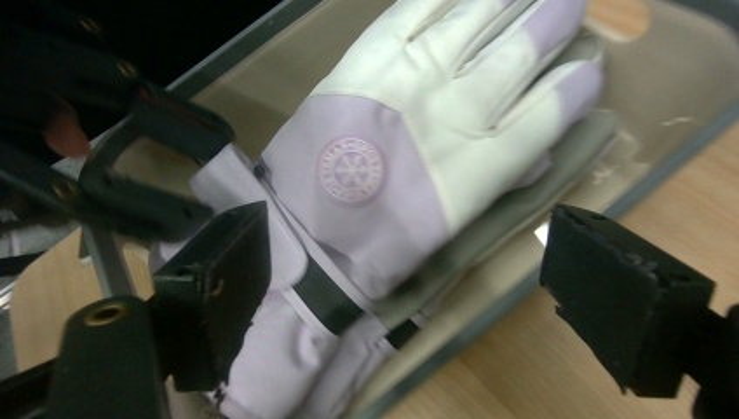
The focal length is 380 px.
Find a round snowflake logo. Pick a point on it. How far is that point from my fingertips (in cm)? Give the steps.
Where the fingertips would meet: at (398, 238), depth ~ 11.2 cm
Round snowflake logo: at (352, 164), depth ~ 16.1 cm
Ahead = object depth - fingertip depth = 16.1 - 11.2 = 4.9 cm
Right of the fingertips ~ -1.5 cm
Down from the fingertips ~ -2.7 cm
Distance = sqrt(ahead**2 + right**2 + down**2) = sqrt(4.9**2 + (-1.5)**2 + (-2.7)**2) = 5.8 cm
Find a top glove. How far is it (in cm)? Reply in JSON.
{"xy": [424, 126], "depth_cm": 16.1}
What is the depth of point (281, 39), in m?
0.211
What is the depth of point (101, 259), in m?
0.159
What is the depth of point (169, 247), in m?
0.142
